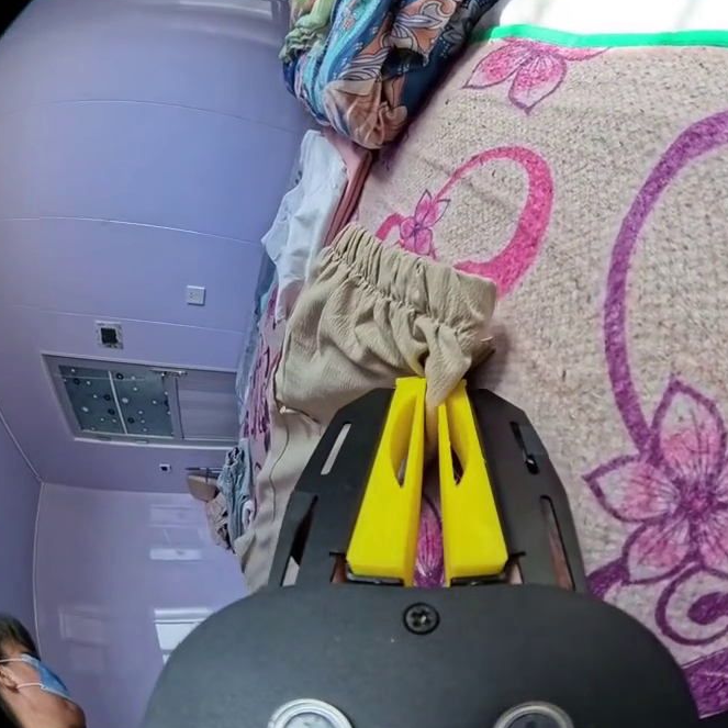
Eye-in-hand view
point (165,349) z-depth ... 6 ft.
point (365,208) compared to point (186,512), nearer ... Point (365,208).
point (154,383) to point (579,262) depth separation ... 6 ft.
